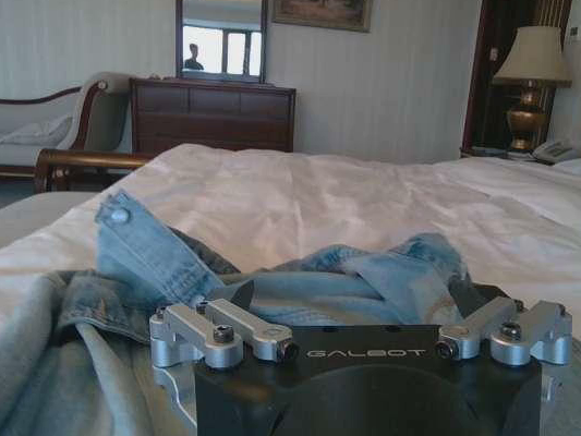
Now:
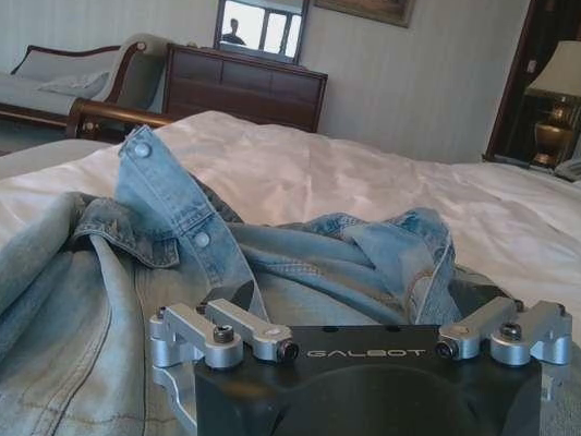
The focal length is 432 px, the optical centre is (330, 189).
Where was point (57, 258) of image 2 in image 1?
[41, 361]
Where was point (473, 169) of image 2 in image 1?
[456, 166]
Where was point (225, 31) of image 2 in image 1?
[185, 57]
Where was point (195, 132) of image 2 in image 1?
[171, 171]
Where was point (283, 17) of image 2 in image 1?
[242, 36]
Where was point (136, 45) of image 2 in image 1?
[97, 84]
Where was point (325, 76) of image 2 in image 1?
[293, 91]
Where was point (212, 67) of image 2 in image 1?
[177, 96]
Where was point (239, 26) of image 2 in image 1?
[199, 51]
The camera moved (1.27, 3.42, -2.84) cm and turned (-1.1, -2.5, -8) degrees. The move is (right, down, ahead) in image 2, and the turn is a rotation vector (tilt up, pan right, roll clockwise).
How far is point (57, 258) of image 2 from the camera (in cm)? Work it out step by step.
Match in image 1: (41, 361)
Lens distortion: small
With the camera's turn undone = (41, 361) rotated by (1.1, 2.5, 8) degrees = (50, 308)
Shift in y = 308 - 258 = 50 px
Pixels from centre = 308 - 189 = 119 px
Depth = (focal length * move down - pixels from centre * move ahead) / shift = (432 * 3.42 - 119 * (-2.84)) / 50 = (1477.44 - (-337.96)) / 50 = 1815.4 / 50 = 36.3 cm
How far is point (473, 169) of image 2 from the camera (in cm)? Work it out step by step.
Match in image 1: (456, 166)
Lens distortion: small
With the camera's turn undone = (456, 166) rotated by (1.1, 2.5, 8) degrees = (479, 177)
Shift in y = 177 - 169 = 8 px, too small to triangulate
Depth by eye ~ 165.9 cm
